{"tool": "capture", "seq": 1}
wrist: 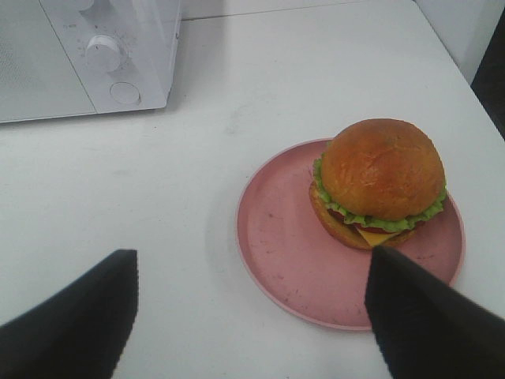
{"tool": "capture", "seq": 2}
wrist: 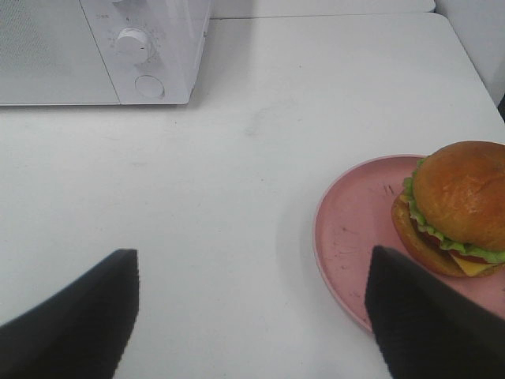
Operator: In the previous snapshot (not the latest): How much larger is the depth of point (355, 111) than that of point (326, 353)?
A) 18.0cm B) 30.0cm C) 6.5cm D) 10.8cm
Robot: A
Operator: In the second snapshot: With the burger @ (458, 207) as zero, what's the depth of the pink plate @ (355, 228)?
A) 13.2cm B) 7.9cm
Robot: B
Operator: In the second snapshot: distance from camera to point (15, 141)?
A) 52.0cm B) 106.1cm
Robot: A
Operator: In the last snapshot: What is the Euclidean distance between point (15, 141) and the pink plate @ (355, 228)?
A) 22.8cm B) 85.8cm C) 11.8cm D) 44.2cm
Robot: D
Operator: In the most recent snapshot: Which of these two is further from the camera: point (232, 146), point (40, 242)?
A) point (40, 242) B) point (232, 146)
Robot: B
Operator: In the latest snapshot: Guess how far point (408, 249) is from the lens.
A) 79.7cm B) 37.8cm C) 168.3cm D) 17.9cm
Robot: B
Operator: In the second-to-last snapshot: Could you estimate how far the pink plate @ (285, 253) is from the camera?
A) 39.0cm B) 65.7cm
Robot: A
